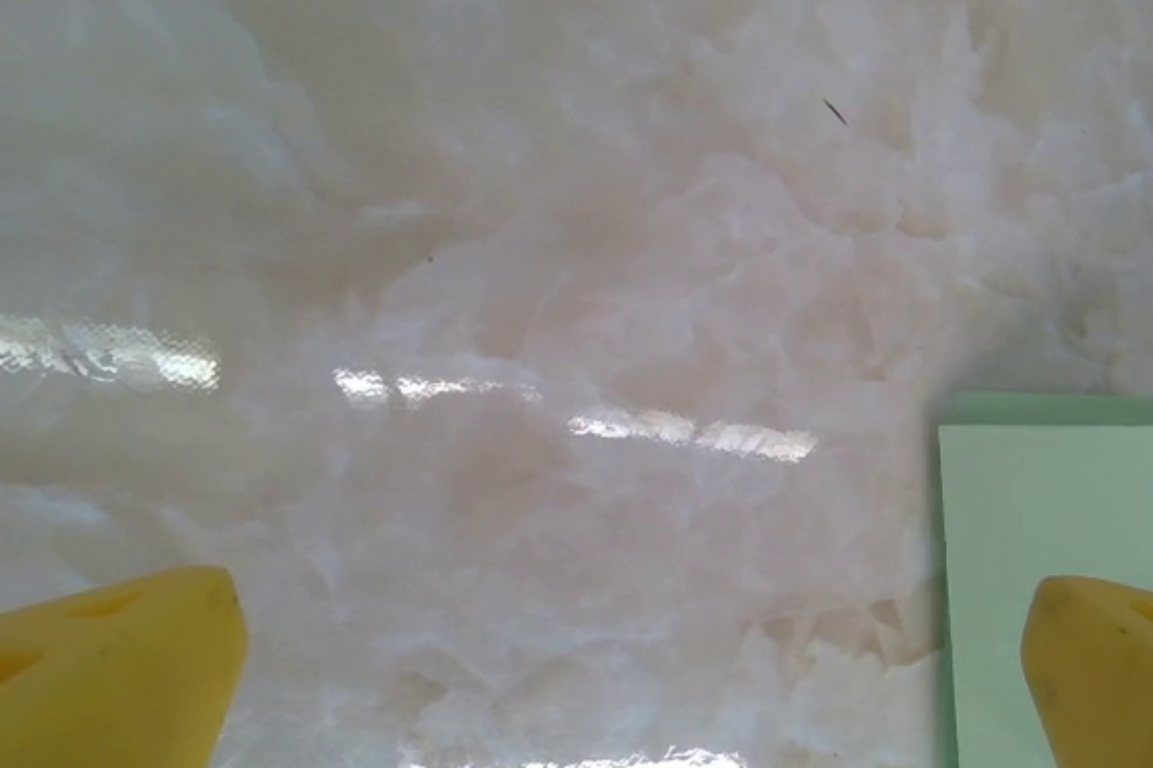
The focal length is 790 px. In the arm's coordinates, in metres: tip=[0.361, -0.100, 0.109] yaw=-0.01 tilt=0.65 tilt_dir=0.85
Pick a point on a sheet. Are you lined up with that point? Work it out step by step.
Sheet: at (1083, 518)
Where the gripper would land if lowered vertically: (446, 479)
Gap right in the picture: about 0.161 m
Gap up in the picture: about -0.014 m
Picture right, in the arm's axes = (cos(yaw), sin(yaw)) = (cos(-0.01), sin(-0.01)) = (1.000, -0.010)
Picture up, in the arm's axes = (-sin(yaw), cos(yaw)) = (0.010, 1.000)
Move = gap right * picture right + gap up * picture up = 0.161 * (1.000, -0.010) + (-0.014) * (0.010, 1.000) = (0.161, -0.016) m
New position = tip + move = (0.361, -0.100) + (0.161, -0.016) = (0.522, -0.116) m
Distance to move = sqrt(0.161^2 + (-0.016)^2) = 0.162 m
Lined up (within 0.02 m)? 0.162 >= 0.02, so no
